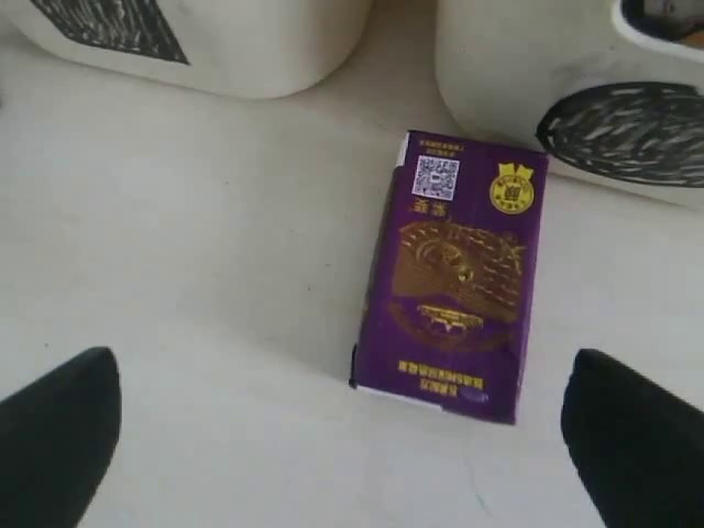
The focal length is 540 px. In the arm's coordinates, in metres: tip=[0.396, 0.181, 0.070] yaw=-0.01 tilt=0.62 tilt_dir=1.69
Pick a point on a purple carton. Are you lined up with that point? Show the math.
Purple carton: at (446, 321)
Spot straight below the gripper: (358, 384)
Offset right in the picture ≈ 0.027 m
Offset up in the picture ≈ 0.019 m
Picture right, in the arm's axes = (cos(yaw), sin(yaw)) = (cos(-0.01), sin(-0.01)) = (1.000, -0.010)
Picture up, in the arm's axes = (-sin(yaw), cos(yaw)) = (0.010, 1.000)
Move = offset right · picture right + offset up · picture up = 0.027 · (1.000, -0.010) + 0.019 · (0.010, 1.000) = (0.027, 0.019) m
New position = tip + move = (0.396, 0.181) + (0.027, 0.019) = (0.423, 0.200) m
Length of the move = √(0.027² + 0.019²) = 0.033 m
Lined up (within 0.02 m)? 0.033 ≥ 0.02, so no
